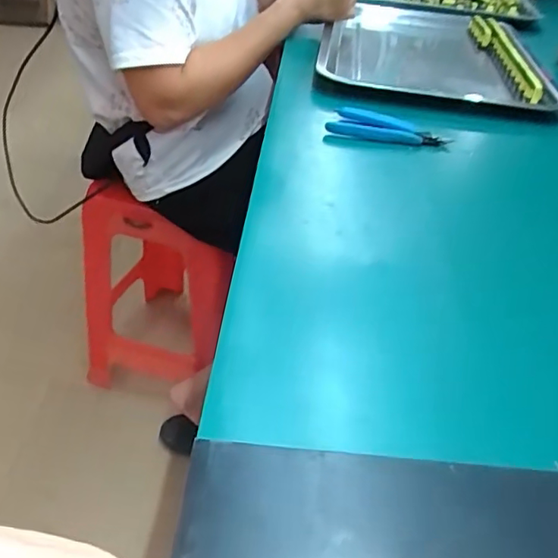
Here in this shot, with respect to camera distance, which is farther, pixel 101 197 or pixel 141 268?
pixel 141 268

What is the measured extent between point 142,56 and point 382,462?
2.008 ft

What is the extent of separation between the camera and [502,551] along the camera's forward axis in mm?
234

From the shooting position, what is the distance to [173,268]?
1.456 meters

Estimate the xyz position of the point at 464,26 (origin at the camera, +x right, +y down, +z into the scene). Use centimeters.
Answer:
(29.2, -39.8, 88.4)

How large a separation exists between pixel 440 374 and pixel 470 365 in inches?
1.60

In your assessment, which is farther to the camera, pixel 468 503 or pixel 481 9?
pixel 481 9

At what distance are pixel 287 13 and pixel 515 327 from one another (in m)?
0.528

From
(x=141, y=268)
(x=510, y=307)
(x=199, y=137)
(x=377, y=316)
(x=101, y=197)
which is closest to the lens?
(x=510, y=307)

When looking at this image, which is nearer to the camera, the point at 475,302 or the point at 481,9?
the point at 475,302

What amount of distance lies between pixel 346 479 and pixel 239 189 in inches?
31.50

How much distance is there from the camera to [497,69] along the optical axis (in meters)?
0.798

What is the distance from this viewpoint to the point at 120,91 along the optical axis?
0.823m

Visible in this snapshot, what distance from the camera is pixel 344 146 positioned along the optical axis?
558 millimetres

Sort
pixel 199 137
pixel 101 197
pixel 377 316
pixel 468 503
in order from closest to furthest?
pixel 468 503, pixel 377 316, pixel 199 137, pixel 101 197

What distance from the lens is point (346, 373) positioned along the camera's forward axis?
0.859 metres

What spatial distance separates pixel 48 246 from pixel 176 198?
0.926 meters

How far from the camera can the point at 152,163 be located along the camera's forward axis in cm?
90.7

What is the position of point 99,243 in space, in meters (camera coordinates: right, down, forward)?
(-0.337, -0.066, 1.055)

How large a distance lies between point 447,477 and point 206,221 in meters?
0.885

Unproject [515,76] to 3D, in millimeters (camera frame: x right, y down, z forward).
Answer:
(323, -276, 767)

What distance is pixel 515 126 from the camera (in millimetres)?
596

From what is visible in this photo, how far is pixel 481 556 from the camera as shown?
9.17 inches
